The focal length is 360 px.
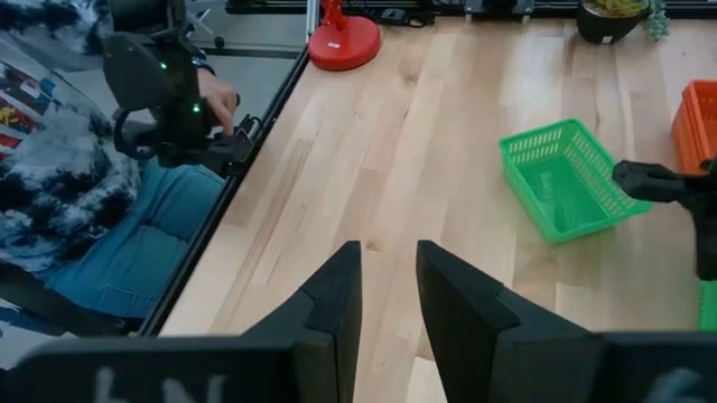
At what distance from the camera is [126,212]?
0.715 metres

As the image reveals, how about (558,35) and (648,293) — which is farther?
(558,35)

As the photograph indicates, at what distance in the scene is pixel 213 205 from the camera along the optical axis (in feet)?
1.846

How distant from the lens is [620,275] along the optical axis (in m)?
0.416

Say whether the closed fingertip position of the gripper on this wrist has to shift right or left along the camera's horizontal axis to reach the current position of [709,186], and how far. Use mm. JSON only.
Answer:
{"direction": "right", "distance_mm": 275}

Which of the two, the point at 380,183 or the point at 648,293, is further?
the point at 380,183

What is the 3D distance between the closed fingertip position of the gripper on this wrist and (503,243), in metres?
0.394

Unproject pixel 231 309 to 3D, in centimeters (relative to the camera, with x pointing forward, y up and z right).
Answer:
(47.3, -14.2, -16.4)

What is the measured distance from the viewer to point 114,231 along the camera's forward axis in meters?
0.700

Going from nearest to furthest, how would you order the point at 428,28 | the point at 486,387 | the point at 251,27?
the point at 486,387 < the point at 428,28 < the point at 251,27

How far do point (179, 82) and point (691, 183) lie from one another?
1.599ft

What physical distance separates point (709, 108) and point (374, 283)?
51.2 centimetres

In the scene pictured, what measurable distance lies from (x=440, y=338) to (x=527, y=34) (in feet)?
2.436

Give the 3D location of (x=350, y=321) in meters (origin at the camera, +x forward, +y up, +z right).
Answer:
(0.069, -0.023, -0.001)

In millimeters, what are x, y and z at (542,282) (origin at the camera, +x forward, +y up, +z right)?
(426, -97, 220)

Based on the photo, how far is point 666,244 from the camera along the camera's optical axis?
1.400 ft

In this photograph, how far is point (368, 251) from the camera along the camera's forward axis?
19.14 inches

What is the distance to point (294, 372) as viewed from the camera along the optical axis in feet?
0.114

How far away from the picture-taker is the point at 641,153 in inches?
19.69

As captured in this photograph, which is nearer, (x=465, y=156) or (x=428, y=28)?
(x=465, y=156)

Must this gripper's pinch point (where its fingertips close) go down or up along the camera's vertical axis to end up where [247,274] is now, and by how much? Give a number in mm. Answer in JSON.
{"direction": "down", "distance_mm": 83}

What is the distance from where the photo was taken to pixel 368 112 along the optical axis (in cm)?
62.8

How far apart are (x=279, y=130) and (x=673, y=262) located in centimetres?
58.4

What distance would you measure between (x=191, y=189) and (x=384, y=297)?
53.2 cm

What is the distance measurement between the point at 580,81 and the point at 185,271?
0.681 metres

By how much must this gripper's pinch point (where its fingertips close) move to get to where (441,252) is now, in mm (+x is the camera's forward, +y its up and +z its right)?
(-13, 5, 12)

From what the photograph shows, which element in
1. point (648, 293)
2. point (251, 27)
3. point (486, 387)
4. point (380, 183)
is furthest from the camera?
point (251, 27)
